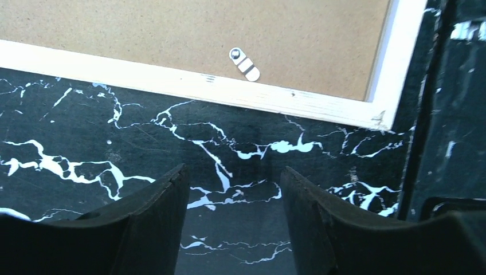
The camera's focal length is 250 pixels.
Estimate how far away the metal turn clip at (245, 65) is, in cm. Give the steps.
Actual size ≈ 2.4 cm
Edges: (231, 49), (257, 80)
Size in pixels = sqrt((257 - 231)^2 + (80 - 49)^2) = 40 px
Depth = focal length * actual size / size in pixels = 250 * 2.4 / 40 = 15.0 cm
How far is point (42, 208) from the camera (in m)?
0.175
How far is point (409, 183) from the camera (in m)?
0.179
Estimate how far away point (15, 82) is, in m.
0.158
